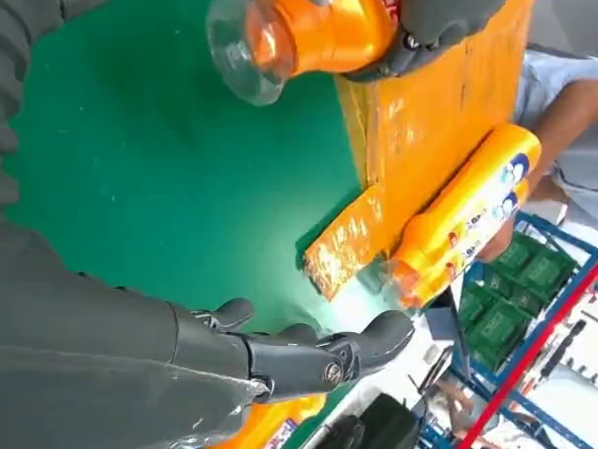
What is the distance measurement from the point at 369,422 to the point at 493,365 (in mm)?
2004

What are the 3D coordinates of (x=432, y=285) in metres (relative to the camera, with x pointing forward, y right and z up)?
(0.623, 0.196, -0.090)

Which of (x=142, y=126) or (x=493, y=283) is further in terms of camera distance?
(x=493, y=283)

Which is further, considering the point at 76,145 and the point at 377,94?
the point at 377,94

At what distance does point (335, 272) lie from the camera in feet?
1.70

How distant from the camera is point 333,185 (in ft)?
1.47

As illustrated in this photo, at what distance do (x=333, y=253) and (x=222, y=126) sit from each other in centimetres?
23.0

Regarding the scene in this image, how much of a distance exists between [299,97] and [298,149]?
4.8 centimetres

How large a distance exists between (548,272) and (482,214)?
2.71 m

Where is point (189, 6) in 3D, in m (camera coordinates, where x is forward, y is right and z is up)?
(0.257, -0.065, 0.131)

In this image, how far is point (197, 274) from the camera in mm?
377

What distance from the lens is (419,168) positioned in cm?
54.7

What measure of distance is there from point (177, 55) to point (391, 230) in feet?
1.25

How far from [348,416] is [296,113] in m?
0.67

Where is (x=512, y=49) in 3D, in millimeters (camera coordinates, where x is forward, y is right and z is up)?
(552, 280, 230)

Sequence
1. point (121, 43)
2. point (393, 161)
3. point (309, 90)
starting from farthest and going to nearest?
point (393, 161) → point (309, 90) → point (121, 43)

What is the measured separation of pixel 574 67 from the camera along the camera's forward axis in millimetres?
795

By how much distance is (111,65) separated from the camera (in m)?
0.24

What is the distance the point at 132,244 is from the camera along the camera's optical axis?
1.035 feet

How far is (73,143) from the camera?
252 millimetres

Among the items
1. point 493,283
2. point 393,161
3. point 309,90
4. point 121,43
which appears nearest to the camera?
point 121,43

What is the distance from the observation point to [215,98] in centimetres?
30.1

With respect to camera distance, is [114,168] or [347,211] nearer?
[114,168]
